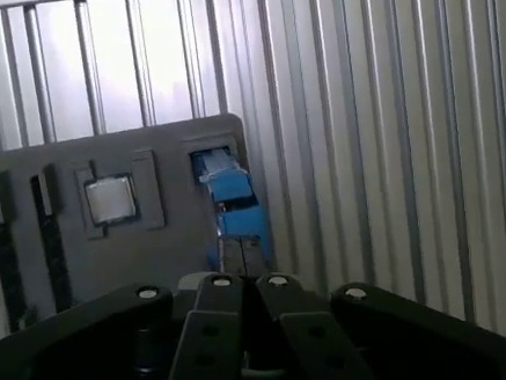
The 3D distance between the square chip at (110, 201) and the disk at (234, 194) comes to 17 cm.
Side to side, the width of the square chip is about 3 cm.
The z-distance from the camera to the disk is 20 cm.
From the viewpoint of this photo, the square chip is 34 cm away.
